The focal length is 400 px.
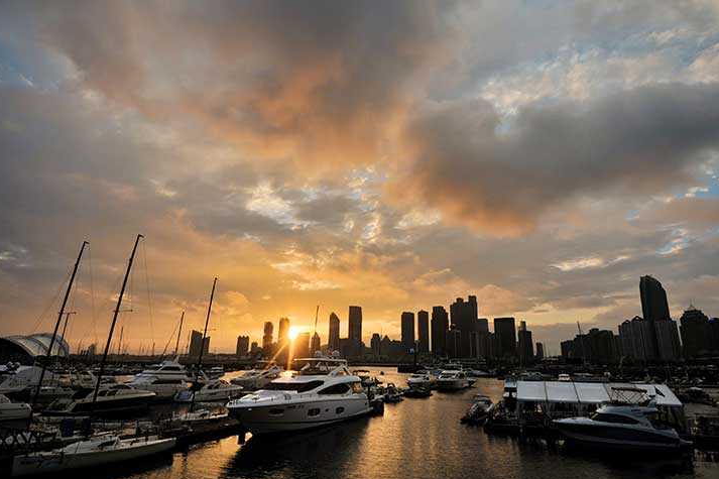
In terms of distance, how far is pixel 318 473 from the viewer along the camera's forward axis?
27535 mm

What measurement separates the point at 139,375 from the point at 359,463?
55.0m

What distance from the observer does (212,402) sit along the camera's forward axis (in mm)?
63141

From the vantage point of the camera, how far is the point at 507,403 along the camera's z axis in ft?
167

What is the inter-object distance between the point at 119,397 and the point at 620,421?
5835 cm

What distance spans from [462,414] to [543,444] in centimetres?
1972

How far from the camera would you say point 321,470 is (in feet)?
92.8

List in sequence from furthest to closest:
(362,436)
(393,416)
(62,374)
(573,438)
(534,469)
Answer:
1. (62,374)
2. (393,416)
3. (362,436)
4. (573,438)
5. (534,469)

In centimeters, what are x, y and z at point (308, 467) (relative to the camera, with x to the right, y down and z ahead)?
(-354, 1638, 2898)

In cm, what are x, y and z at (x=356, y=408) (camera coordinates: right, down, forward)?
(-18, 2057, 4843)

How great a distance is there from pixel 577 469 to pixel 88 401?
5239cm

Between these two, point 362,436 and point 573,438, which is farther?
point 362,436

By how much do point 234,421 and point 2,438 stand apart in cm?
1890

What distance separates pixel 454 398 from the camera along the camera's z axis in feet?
258

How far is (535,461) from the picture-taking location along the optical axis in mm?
30604

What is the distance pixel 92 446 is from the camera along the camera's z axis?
86.1 ft

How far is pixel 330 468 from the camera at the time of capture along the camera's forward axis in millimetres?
28867

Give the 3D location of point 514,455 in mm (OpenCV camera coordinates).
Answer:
(12853, 17916, 32402)

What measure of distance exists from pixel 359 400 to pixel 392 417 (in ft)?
21.8

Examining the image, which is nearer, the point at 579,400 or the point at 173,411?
the point at 579,400

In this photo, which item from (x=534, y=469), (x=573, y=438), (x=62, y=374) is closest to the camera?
(x=534, y=469)

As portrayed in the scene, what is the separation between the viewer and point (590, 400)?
3845 centimetres
